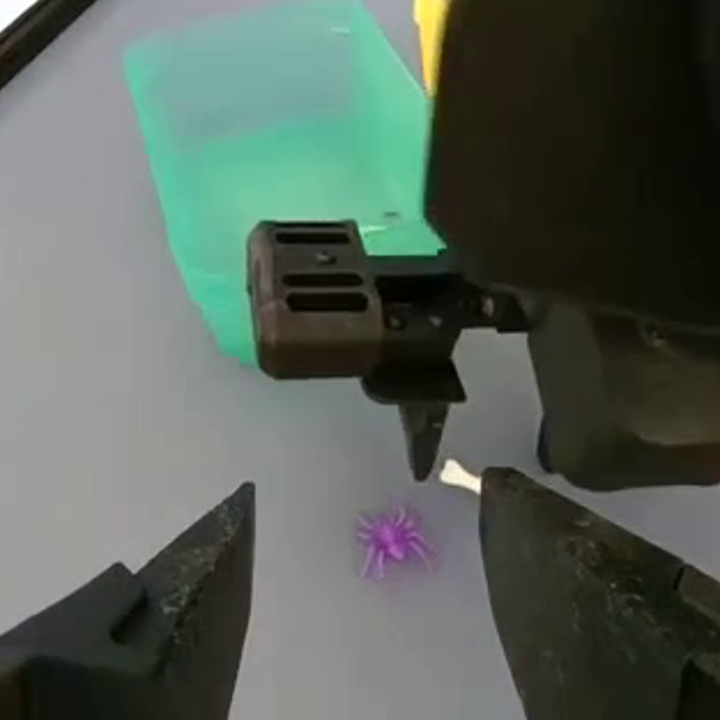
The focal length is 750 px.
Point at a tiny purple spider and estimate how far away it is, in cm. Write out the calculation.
Pixel: (392, 530)
Opposite edges: (364, 547), (425, 537)
Size in the image = √((425 - 364)² + (547 - 537)²) = 62 px
Physical size ≈ 2.3 cm
Depth = focal length × physical size / size in the image = 750 × 2.3 / 62 = 27.8 cm
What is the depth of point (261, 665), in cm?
25.9
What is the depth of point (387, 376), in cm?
22.4
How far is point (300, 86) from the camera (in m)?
0.417
